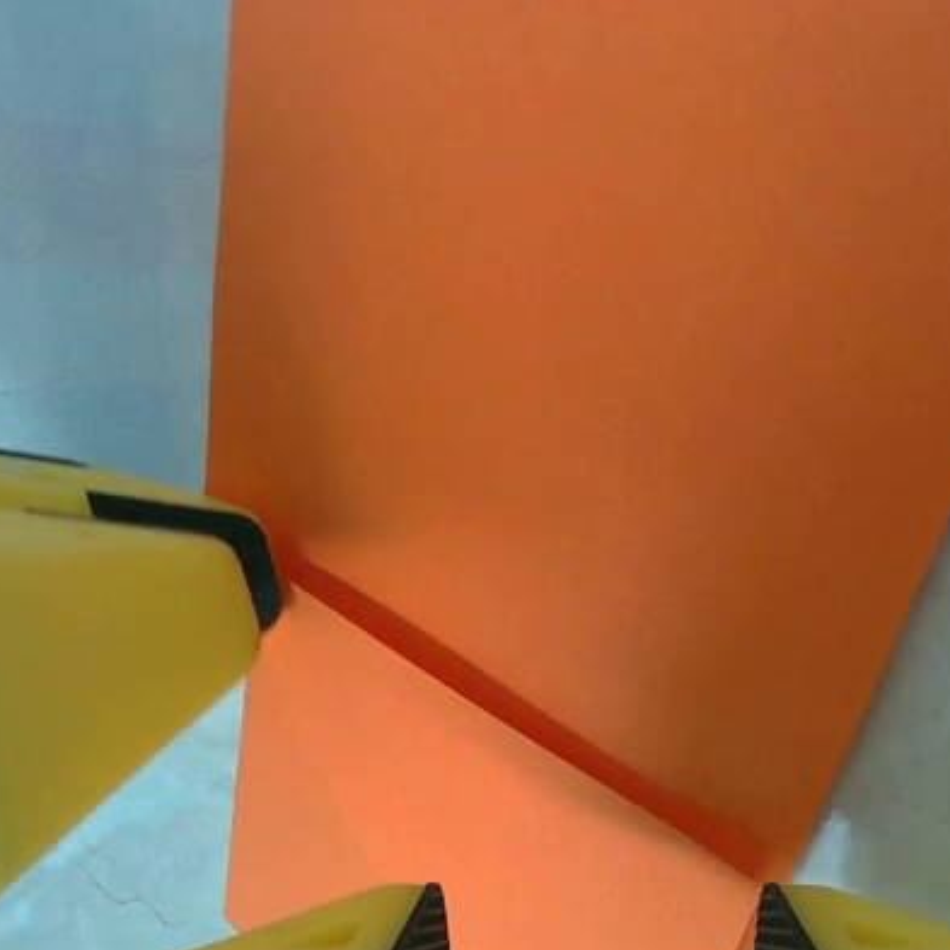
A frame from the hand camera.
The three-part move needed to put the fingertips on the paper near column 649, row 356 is 5 millimeters right, 49 millimeters up and 30 millimeters forward.
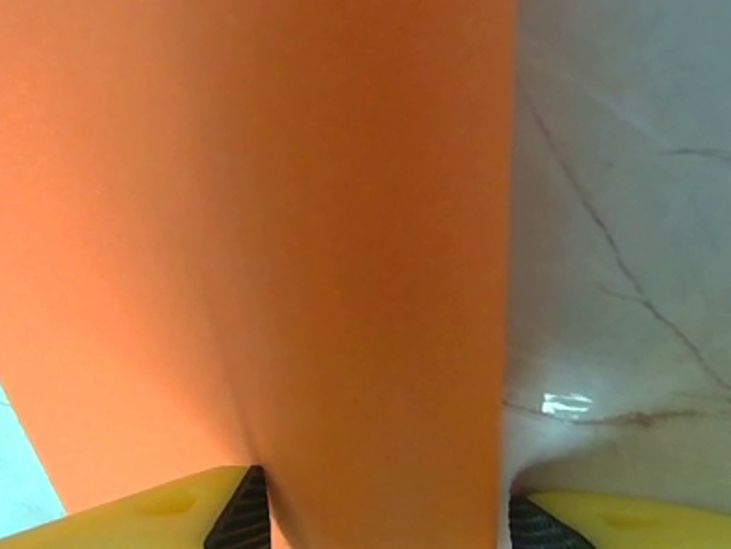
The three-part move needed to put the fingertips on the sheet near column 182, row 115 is 21 millimeters left, 53 millimeters up and 5 millimeters back.
